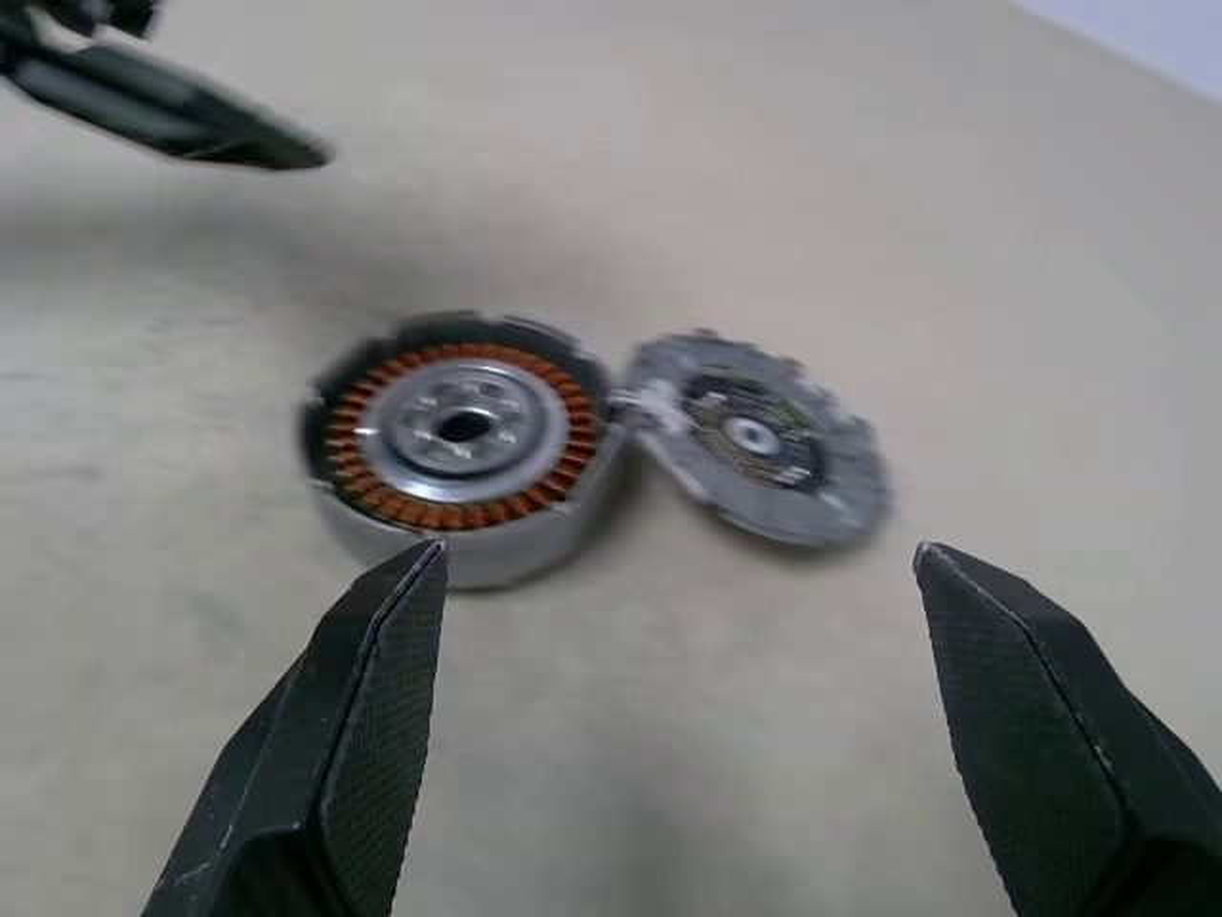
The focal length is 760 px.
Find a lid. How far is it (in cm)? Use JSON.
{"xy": [757, 440], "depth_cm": 23.3}
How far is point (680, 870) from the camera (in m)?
0.153
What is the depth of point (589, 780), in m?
0.164
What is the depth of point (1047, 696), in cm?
7.3
